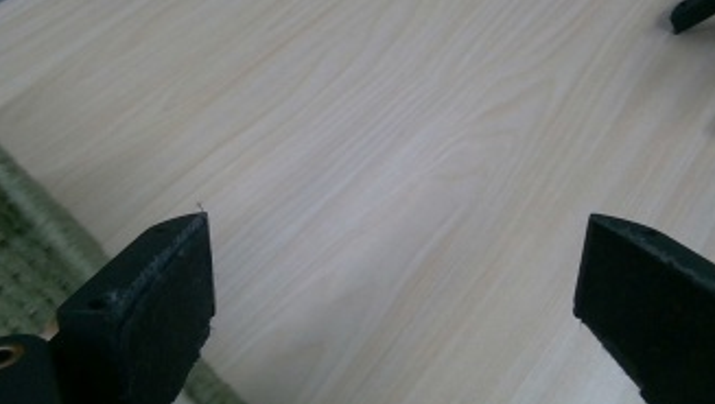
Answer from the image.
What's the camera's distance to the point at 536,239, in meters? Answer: About 0.275 m
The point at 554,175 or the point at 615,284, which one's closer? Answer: The point at 615,284
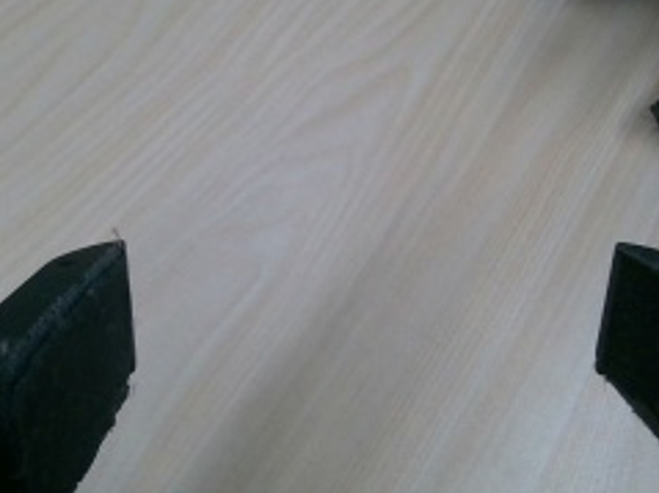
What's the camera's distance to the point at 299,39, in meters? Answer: About 0.290 m
